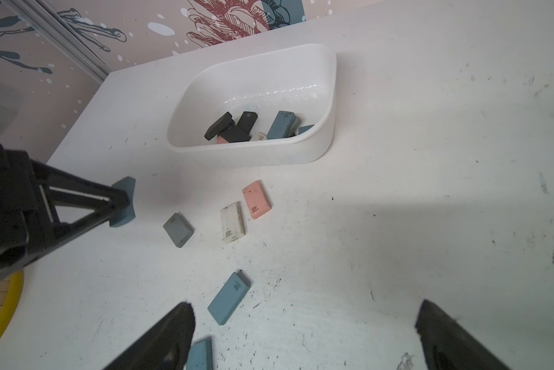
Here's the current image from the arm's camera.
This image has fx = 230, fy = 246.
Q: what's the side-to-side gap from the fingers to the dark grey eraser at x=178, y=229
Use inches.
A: left 6.9 inches
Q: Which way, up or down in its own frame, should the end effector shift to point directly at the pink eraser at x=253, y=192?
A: down
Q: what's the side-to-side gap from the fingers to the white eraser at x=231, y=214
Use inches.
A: left 3.8 inches
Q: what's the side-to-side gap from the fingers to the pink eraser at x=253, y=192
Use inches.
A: left 2.7 inches
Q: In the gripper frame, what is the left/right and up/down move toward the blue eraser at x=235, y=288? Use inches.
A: left 3.0 inches / down 4.8 inches
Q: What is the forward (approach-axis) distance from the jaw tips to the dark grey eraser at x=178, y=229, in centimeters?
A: approx. 19.1 centimeters
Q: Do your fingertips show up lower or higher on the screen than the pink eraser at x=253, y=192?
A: lower
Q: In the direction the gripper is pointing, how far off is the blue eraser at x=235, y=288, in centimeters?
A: approx. 11.5 centimeters
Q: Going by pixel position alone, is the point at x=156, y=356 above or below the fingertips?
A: below
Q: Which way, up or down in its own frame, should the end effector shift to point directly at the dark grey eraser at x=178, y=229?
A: down
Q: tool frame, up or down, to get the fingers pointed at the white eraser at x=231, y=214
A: down
